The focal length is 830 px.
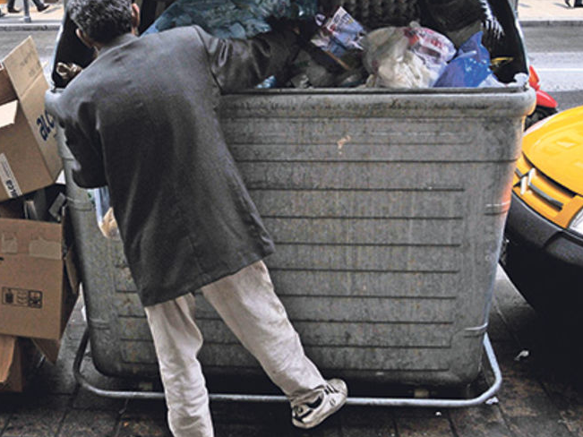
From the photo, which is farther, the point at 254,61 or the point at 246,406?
the point at 246,406

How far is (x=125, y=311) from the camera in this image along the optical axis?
3.03 meters

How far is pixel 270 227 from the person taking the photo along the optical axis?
9.45 ft

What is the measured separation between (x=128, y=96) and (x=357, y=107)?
764 millimetres

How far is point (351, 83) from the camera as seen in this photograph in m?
3.03

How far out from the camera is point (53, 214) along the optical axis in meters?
3.30

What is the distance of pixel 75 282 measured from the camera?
3.21 meters

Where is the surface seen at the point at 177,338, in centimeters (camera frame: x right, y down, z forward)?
(-37, 39, 272)

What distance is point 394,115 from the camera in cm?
273

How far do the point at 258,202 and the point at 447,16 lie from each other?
111 centimetres

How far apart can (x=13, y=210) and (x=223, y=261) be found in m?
1.10

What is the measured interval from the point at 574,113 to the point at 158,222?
101 inches

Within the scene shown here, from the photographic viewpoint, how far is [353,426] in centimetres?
313

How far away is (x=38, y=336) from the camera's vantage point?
314cm

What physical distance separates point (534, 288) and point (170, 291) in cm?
163

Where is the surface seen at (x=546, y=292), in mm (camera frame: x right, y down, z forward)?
(1002, 290, 3375)

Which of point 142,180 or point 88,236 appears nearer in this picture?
point 142,180

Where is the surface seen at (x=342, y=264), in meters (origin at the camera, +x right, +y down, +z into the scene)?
(0.18, 0.16, 2.94)

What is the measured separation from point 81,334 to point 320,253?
1.50 metres

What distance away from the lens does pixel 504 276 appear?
4653 mm
